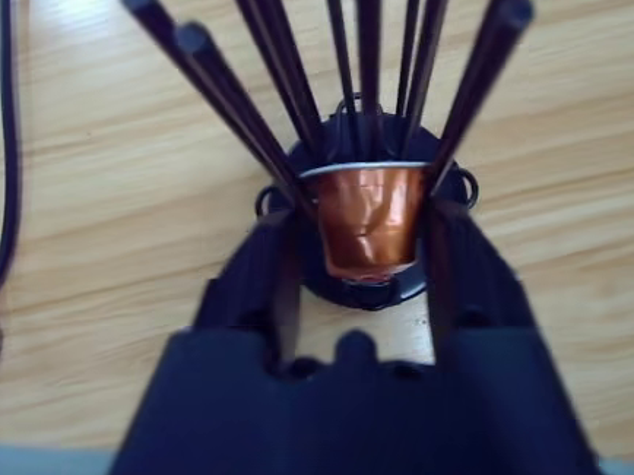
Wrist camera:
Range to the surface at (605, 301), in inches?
8.7 in
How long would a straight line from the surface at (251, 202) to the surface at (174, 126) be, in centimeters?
6.7 cm
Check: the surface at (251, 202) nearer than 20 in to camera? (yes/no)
yes
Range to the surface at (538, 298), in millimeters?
225 mm
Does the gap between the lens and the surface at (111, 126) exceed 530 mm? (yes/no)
no
